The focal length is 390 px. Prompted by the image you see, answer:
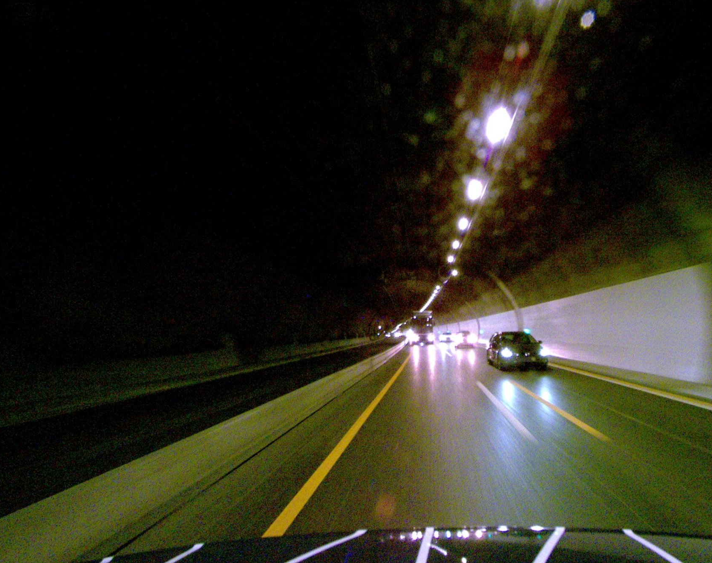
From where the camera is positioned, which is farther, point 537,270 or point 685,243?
point 537,270

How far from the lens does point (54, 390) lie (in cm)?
1130

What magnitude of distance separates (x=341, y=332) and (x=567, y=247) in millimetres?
33613

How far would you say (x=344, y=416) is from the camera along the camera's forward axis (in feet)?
25.3

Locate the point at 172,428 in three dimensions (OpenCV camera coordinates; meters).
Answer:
(-3.35, 2.80, 7.76)

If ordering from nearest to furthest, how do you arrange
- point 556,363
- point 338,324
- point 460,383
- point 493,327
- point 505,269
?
1. point 460,383
2. point 556,363
3. point 505,269
4. point 493,327
5. point 338,324

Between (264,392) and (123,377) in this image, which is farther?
(123,377)

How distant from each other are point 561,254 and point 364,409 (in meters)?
11.7

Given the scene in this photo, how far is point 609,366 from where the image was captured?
1262 centimetres

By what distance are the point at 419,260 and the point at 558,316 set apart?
59.3 feet

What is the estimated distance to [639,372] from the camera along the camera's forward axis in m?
10.6

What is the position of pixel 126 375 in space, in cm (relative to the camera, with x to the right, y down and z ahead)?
(-704, 306, 1360)

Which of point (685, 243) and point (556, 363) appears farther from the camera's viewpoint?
point (556, 363)

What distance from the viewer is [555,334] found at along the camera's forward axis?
19.3m

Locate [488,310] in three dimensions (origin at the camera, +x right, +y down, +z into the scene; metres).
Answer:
(13.96, 2.93, 38.40)

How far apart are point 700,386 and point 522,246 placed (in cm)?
1140

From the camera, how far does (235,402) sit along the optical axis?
410 inches

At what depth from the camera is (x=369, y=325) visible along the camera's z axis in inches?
2929

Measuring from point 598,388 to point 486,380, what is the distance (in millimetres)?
3520

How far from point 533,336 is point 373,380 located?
49.2ft

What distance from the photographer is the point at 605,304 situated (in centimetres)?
1343

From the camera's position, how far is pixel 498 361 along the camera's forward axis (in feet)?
48.2

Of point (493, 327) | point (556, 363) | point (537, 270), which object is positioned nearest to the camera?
point (556, 363)
